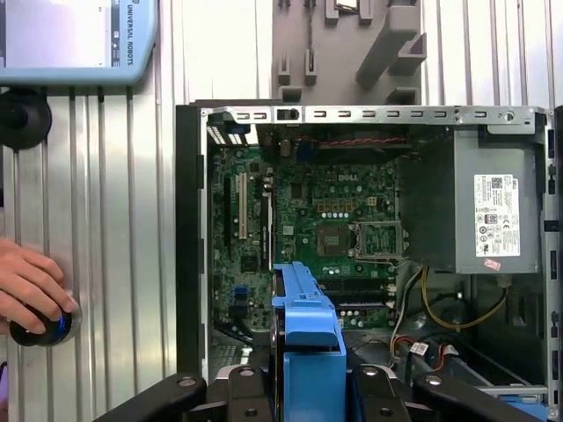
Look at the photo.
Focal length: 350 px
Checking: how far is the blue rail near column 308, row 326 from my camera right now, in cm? I'd say 12.3 cm.
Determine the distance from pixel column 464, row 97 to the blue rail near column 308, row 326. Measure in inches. I get 19.4 in.
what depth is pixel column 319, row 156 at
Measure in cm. About 37.5 cm from the camera.
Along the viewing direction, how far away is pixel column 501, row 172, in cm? Maybe 32.7 cm.
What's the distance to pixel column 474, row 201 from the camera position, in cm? About 32.6 cm from the camera.
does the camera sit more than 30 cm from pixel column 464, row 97 Yes
